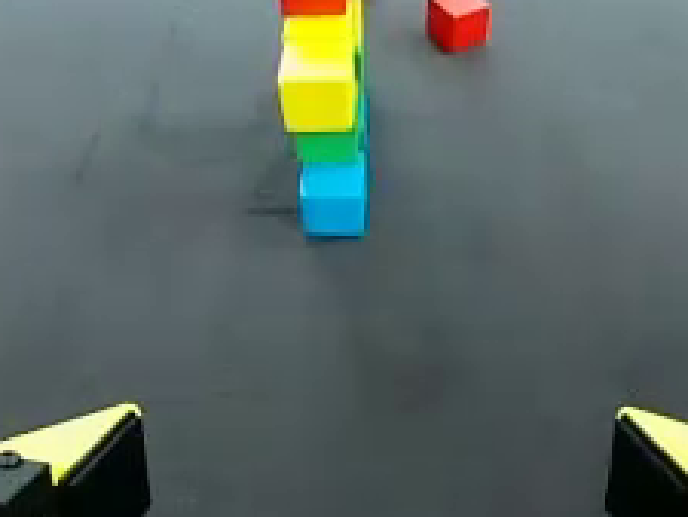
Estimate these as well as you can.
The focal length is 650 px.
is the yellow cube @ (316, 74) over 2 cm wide Yes.
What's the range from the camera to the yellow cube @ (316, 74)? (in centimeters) 27.3 cm.
